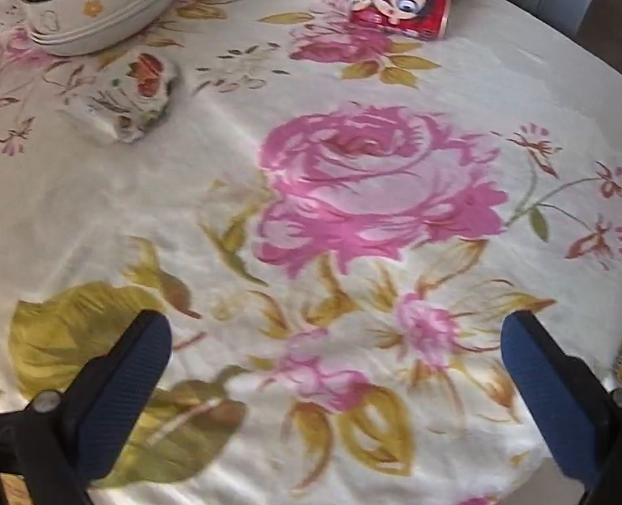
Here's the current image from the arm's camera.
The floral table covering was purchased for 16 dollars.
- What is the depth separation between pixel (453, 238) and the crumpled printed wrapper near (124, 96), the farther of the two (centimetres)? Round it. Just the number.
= 5
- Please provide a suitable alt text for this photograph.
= A gripper with two dark pads is positioned above a white table covering decorated with large pink flowers and green leaves.
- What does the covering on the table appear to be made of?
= Fabric or a thin, cloth-like plastic
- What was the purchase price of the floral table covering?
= The floral table covering was purchased for 16 dollars.
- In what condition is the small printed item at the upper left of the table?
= Crumpled
